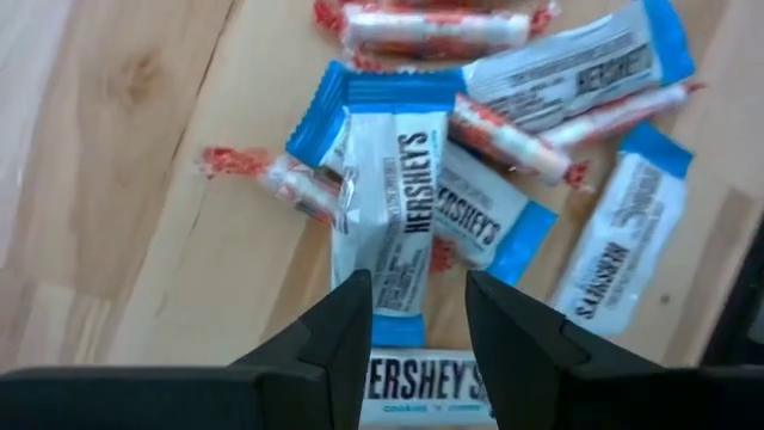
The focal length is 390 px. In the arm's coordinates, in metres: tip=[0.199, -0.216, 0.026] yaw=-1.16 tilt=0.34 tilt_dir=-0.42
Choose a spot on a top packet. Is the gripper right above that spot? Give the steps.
Top packet: at (388, 203)
Going straight down, the gripper lands at: (408, 275)
Gap right in the image ≈ -0.007 m
Gap up in the image ≈ 0.023 m
Image right, in the arm's axes = (cos(yaw), sin(yaw)) = (cos(-1.16), sin(-1.16)) = (0.399, -0.917)
Image up, in the arm's axes = (-sin(yaw), cos(yaw)) = (0.917, 0.399)
Move = gap right × image right + gap up × image up = -0.007 × (0.399, -0.917) + 0.023 × (0.917, 0.399) = (0.018, 0.016) m
New position = tip + move = (0.199, -0.216) + (0.018, 0.016) = (0.217, -0.200) m
Length of the move = √(0.018² + 0.016²) = 0.024 m
Lined up (within 0.02 m)? 0.024 ≥ 0.02, so no
